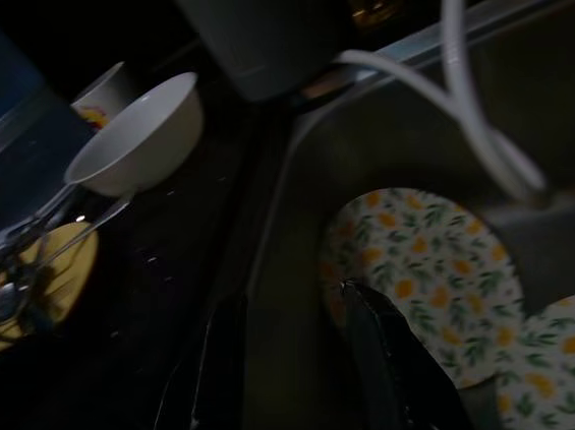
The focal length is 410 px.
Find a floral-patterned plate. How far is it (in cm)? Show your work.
Pixel: (408, 241)
Opposite edges: (327, 229), (517, 326)
Size in pixels = sqrt((517 - 327)^2 + (326 - 229)^2) = 213 px
Real size: about 17.5 cm
Depth = focal length * real size / size in pixels = 410 * 17.5 / 213 = 33.7 cm
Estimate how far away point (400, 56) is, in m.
0.334
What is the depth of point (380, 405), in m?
0.072
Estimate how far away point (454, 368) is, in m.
0.329
